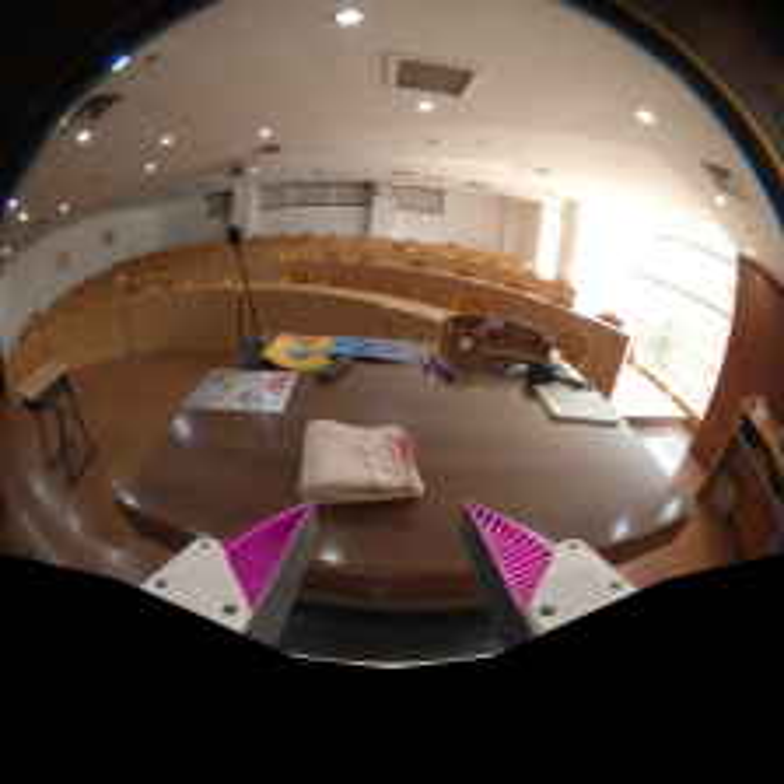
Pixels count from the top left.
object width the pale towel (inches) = 7
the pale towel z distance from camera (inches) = 19
